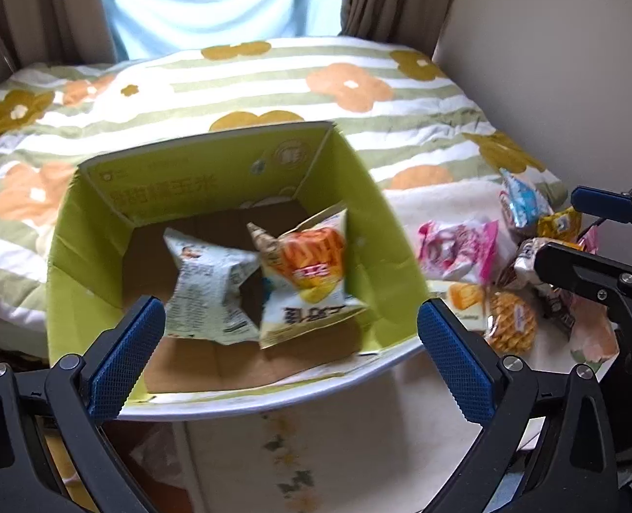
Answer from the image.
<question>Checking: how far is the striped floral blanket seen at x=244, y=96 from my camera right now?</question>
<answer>30.8 inches</answer>
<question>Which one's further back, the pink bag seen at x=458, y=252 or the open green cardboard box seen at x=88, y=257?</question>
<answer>The pink bag</answer>
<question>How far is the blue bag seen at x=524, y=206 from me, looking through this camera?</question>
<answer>15.0 inches</answer>
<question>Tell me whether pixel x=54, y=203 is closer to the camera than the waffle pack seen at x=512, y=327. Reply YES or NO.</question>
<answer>NO</answer>
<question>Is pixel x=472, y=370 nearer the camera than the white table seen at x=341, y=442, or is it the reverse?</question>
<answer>Pixel x=472, y=370</answer>
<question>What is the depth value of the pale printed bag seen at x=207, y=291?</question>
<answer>10.3 inches</answer>
